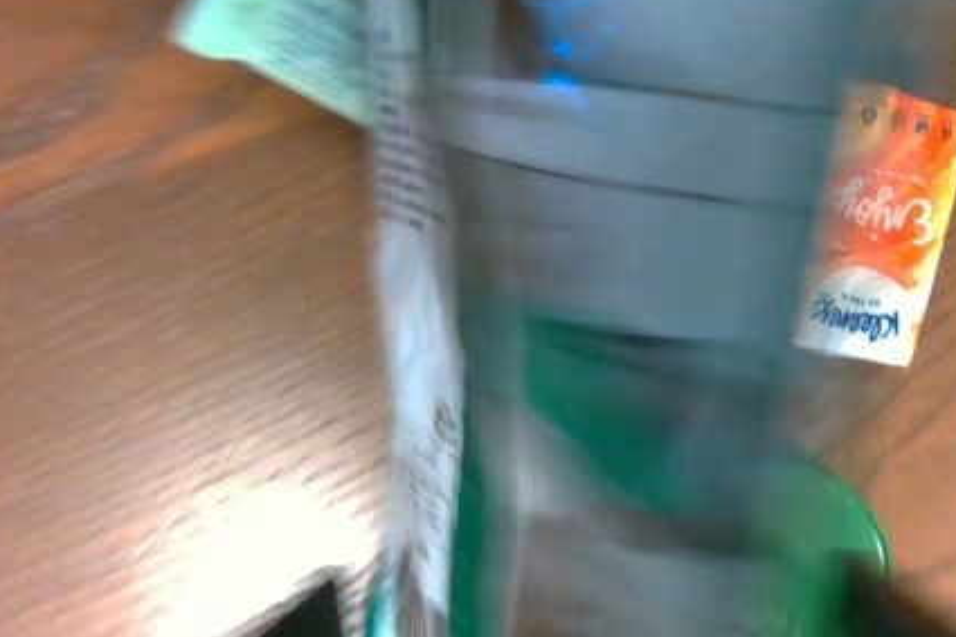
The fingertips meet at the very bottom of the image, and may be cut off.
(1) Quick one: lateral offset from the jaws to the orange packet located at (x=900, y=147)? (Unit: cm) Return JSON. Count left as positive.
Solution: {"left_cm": -8.3}
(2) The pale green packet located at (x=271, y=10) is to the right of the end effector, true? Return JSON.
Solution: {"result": false}
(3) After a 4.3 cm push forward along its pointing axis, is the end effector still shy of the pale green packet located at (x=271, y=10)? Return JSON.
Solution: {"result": true}
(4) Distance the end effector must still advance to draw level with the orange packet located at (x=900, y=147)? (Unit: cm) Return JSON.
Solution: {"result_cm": 12.6}
